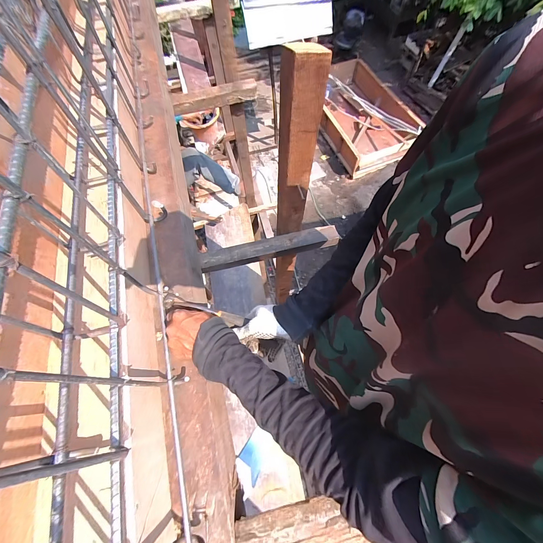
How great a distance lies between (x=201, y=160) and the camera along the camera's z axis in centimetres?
152.0

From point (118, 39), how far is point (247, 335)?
36.61 inches

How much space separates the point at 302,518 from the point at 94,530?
0.275 metres

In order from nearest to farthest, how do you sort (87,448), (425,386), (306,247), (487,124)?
1. (487,124)
2. (425,386)
3. (87,448)
4. (306,247)

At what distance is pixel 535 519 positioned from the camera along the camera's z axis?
5.53 inches

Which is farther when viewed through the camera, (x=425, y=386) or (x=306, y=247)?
(x=306, y=247)

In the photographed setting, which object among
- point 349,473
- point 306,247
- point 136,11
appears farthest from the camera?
point 136,11

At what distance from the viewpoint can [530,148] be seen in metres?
0.152

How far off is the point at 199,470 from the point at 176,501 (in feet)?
0.157

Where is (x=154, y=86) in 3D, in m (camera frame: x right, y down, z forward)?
(-0.350, -0.551, 0.771)

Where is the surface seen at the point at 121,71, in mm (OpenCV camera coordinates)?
(-406, -541, 699)

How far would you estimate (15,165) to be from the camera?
0.840 feet

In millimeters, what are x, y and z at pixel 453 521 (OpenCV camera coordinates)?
(126, 173, 178)

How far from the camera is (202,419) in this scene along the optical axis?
432 mm

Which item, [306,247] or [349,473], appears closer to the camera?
[349,473]

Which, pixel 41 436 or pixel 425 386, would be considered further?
pixel 41 436

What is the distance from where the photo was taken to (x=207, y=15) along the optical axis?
127.6 centimetres

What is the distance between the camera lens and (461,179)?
193mm

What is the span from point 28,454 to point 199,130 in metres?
1.792

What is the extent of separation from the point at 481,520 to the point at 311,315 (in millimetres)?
270

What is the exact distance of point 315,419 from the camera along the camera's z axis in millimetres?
295

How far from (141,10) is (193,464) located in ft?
4.692

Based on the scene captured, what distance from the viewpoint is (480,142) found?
0.188 metres
